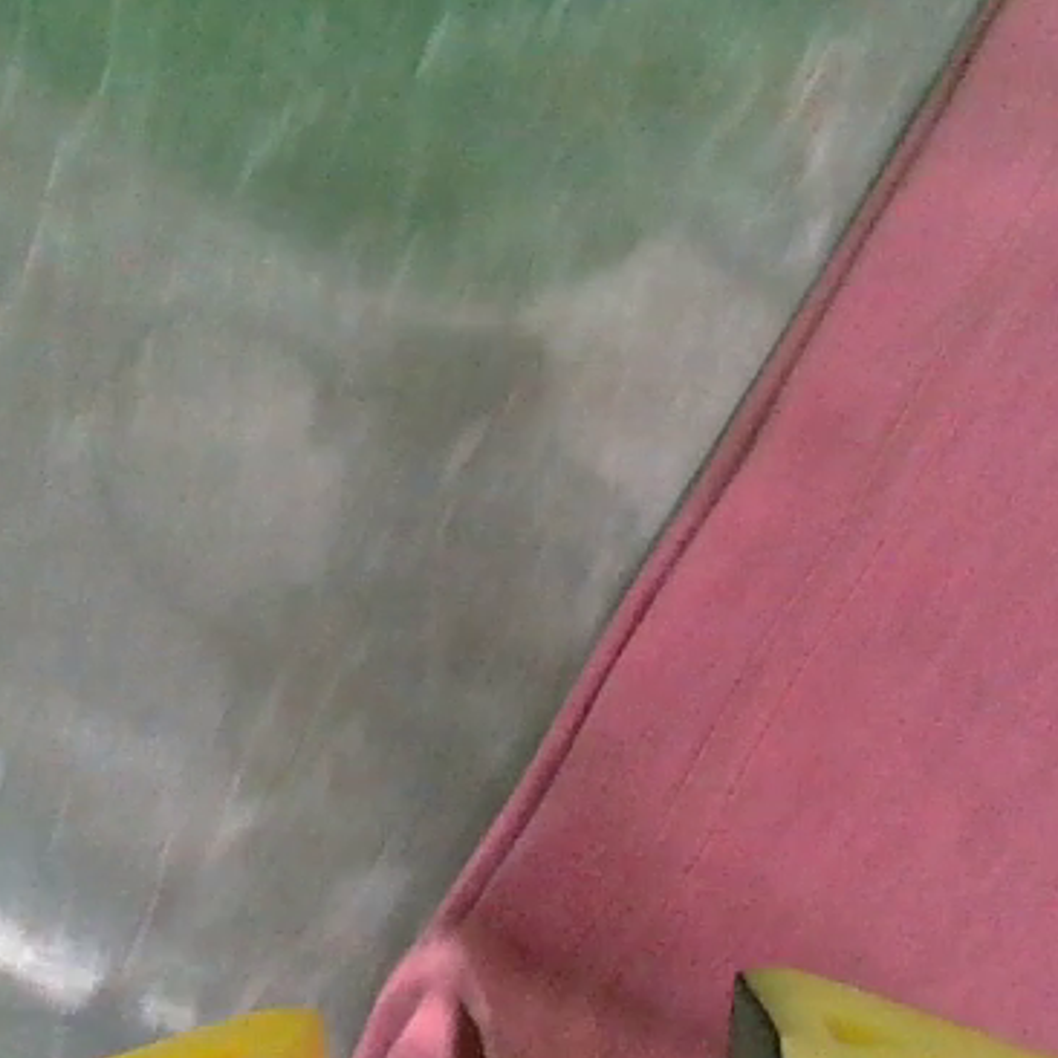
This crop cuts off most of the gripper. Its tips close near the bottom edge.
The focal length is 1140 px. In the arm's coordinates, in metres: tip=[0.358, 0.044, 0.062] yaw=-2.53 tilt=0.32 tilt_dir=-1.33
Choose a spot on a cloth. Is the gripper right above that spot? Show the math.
Cloth: at (1010, 703)
Where the gripper would land: (482, 831)
Offset right in the picture: about 0.067 m
Offset up in the picture: about 0.014 m
Picture right, in the arm's axes = (cos(yaw), sin(yaw)) = (cos(-2.53), sin(-2.53)) = (-0.819, -0.574)
Picture up, in the arm's axes = (-sin(yaw), cos(yaw)) = (0.574, -0.819)
Move = offset right * picture right + offset up * picture up = 0.067 * (-0.819, -0.574) + 0.014 * (0.574, -0.819) = (-0.047, -0.050) m
Goal = tip + move = (0.358, 0.044) + (-0.047, -0.050) = (0.311, -0.006) m
Distance to move = sqrt((-0.047)^2 + (-0.050)^2) = 0.069 m
Lined up (within 0.02 m)? 0.069 >= 0.02, so no
